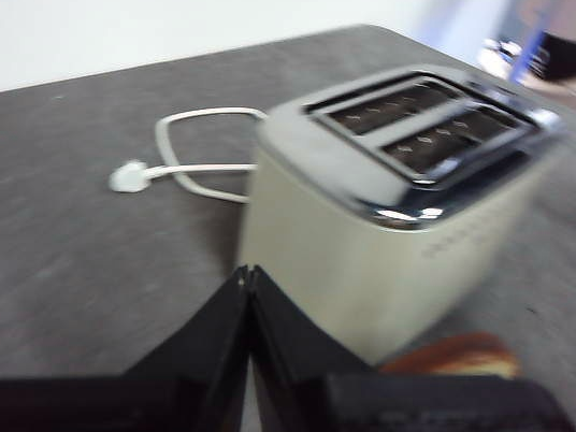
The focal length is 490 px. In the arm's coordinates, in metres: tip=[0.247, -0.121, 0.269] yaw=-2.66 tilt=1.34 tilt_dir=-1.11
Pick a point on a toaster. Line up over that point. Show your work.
Toaster: pixel (391, 216)
Going straight down, the gripper lands: below the image
Error right in the image ≈ 0.087 m
Error up in the image ≈ 0.135 m
Image right, in the arm's axes = (cos(yaw), sin(yaw)) = (cos(-2.66), sin(-2.66)) = (-0.886, -0.463)
Image up, in the arm's axes = (-sin(yaw), cos(yaw)) = (0.463, -0.886)
Move = error right × image right + error up × image up = 0.087 × (-0.886, -0.463) + 0.135 × (0.463, -0.886) = (-0.015, -0.160) m
Target = tip + move = (0.247, -0.121) + (-0.015, -0.160) = (0.232, -0.281) m
Distance to move = √((-0.015)² + (-0.160)²) = 0.161 m
Lined up before the move (within 0.02 m)? 0.161 ≥ 0.02, so no
